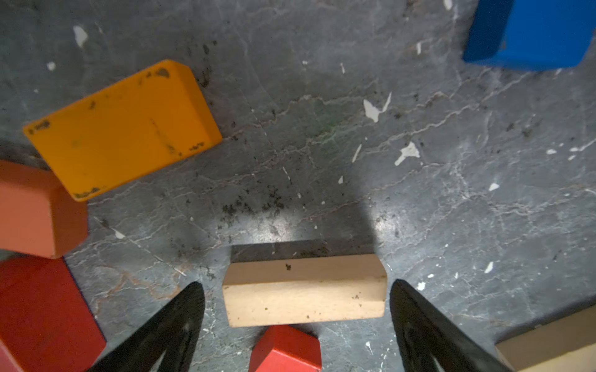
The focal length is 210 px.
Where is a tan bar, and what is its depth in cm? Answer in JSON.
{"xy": [304, 295], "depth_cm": 9.6}
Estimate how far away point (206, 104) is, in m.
0.080
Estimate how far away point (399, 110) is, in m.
0.086
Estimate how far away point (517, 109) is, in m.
0.087
